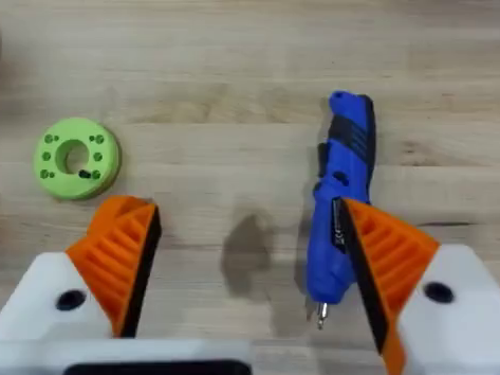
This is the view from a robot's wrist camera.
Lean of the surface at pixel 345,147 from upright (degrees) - 79°
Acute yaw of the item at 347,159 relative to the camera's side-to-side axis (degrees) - 82°
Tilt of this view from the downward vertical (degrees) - 9°
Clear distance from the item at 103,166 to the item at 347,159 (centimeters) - 21 cm
